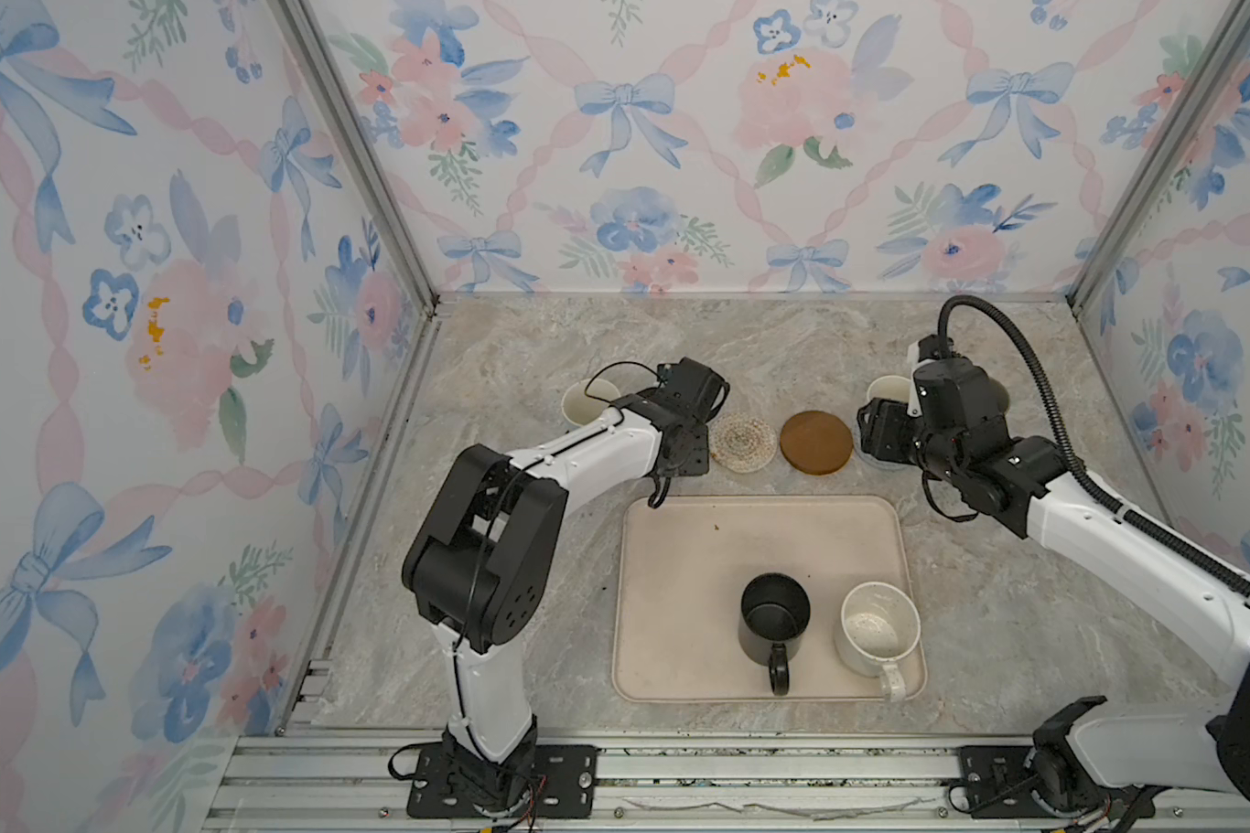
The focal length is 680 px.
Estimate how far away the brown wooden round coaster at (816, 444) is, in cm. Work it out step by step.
Real size ~ 10.0 cm
Endpoints: (793, 420), (840, 467)
Apparent size = sqrt((840 - 793)**2 + (467 - 420)**2) = 66 px
Depth = focal length * real size / apparent size = 680 * 10.0 / 66 = 103.0 cm
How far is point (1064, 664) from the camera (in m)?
0.840
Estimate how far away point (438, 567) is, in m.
0.512
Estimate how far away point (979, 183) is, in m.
1.098
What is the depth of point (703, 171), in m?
1.067
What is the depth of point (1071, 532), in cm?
54.5
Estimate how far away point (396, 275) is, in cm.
117.6
